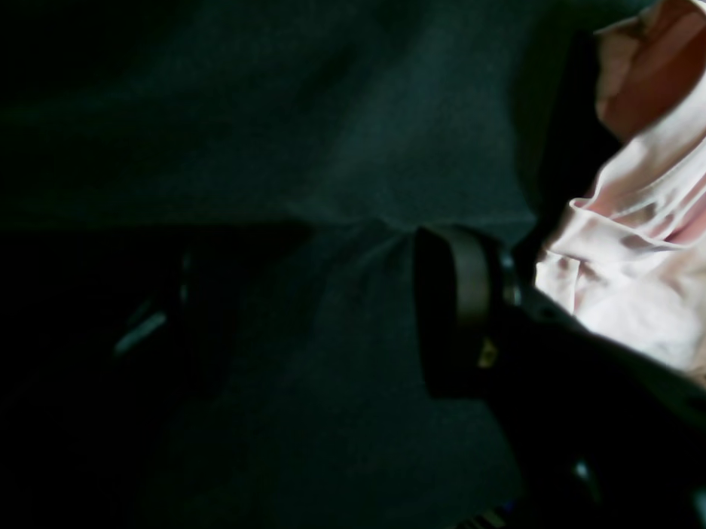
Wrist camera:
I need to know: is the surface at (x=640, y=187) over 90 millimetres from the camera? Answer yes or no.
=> Yes
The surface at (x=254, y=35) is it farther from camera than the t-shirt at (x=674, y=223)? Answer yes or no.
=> No
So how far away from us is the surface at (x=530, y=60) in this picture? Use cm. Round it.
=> 17 centimetres
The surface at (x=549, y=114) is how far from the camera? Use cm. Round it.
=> 18 centimetres
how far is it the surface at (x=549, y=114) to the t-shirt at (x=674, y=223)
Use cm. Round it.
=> 7 centimetres
